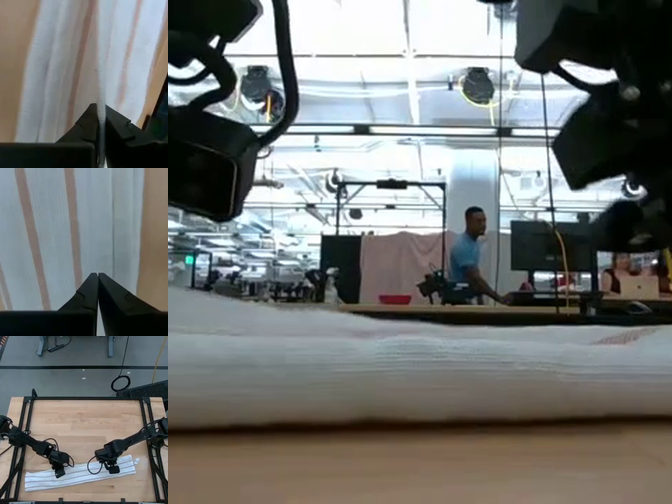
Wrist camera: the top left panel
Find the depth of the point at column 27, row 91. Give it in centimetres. 9.1 cm
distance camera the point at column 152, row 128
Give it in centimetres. 21.8 cm
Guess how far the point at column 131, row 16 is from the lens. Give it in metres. 0.137 m
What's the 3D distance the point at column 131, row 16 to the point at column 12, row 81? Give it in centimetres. 11.5 cm
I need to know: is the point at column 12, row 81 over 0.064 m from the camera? yes
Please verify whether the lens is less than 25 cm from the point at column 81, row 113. yes
